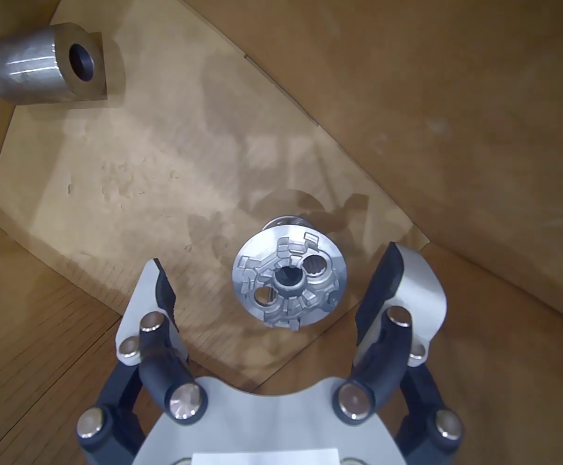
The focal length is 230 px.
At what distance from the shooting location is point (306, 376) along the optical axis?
171 millimetres

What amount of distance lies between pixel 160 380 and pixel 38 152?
0.629 ft

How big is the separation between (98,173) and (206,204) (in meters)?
0.078

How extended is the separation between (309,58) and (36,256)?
9.69 inches

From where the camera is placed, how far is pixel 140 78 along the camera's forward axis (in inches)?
5.31

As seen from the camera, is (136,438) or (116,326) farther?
(116,326)

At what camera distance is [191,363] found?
0.201 metres

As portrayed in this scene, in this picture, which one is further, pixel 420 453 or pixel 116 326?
pixel 116 326

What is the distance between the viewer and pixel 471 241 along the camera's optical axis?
98 millimetres

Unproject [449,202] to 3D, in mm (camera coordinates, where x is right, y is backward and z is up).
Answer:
(65, -85, 11)

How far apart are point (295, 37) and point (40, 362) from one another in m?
0.223

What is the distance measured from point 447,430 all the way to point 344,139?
12.5 centimetres

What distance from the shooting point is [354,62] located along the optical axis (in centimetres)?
6.0

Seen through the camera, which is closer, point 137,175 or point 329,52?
point 329,52

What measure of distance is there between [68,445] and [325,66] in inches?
8.87

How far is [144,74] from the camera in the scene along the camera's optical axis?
0.440 ft

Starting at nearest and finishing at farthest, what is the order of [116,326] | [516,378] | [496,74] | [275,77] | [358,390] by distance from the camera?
[496,74] < [358,390] < [516,378] < [275,77] < [116,326]

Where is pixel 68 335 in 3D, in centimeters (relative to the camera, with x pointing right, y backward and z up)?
(-15.4, -15.4, -7.5)

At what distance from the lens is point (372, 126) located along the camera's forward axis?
8.5cm

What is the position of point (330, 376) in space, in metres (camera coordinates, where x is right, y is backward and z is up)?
(0.034, -0.152, -0.101)

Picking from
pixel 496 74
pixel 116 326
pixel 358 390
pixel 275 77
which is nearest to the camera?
pixel 496 74

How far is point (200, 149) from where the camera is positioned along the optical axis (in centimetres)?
14.7

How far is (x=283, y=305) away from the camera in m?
0.113
